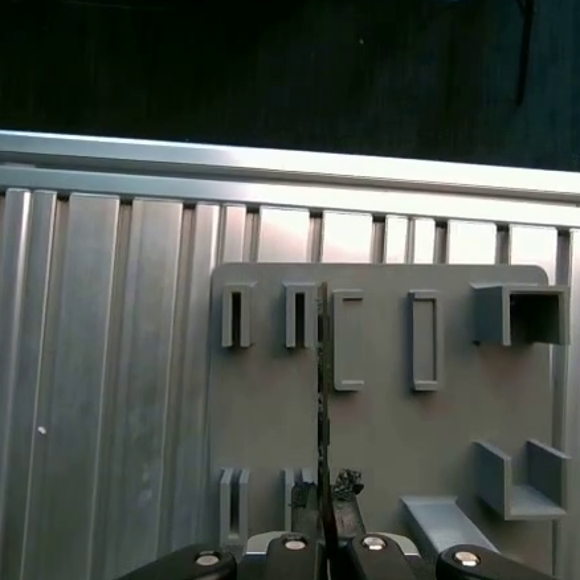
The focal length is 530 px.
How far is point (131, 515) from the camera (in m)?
0.32
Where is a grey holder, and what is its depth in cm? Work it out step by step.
Location: (535, 498)
Opposite edges: (474, 480), (564, 480)
Size in pixels = 564 - 474 = 90 px
True size ~ 4.9 cm
Depth = focal length * true size / size in pixels = 530 * 4.9 / 90 = 28.9 cm
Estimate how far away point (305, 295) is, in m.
0.30
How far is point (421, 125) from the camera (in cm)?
114.5
